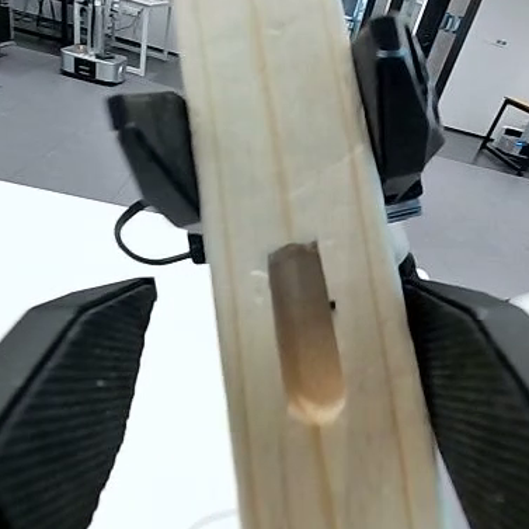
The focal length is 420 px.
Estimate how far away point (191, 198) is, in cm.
9.1
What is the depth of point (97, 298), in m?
0.077
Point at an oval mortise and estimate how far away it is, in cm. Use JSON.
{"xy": [293, 272], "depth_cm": 8.4}
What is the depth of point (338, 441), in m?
0.081
